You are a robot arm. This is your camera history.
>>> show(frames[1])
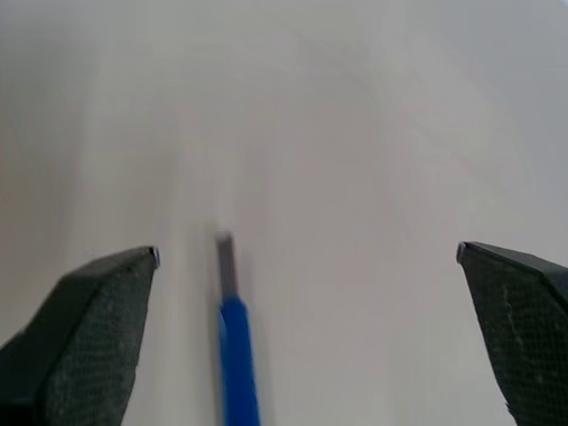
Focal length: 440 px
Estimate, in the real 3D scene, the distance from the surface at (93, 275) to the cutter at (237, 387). ~10.7 centimetres
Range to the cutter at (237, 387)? ~16.6 centimetres
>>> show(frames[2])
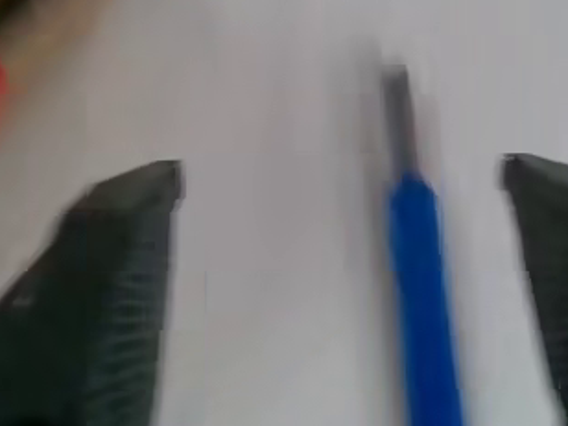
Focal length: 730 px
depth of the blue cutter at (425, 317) ~16.3 centimetres
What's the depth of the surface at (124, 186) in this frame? ~8.8 centimetres
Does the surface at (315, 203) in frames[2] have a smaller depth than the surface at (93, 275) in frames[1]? no
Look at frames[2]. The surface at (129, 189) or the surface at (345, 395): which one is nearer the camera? the surface at (129, 189)
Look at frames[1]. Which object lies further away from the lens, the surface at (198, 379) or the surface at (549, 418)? the surface at (198, 379)
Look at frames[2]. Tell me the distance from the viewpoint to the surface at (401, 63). ~18.9 centimetres
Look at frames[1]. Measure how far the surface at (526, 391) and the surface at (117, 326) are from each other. ~7.2 centimetres
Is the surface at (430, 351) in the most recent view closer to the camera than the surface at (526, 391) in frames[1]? no
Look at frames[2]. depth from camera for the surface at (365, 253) ~16.9 centimetres
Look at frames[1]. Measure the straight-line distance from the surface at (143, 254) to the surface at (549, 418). ~8.3 centimetres
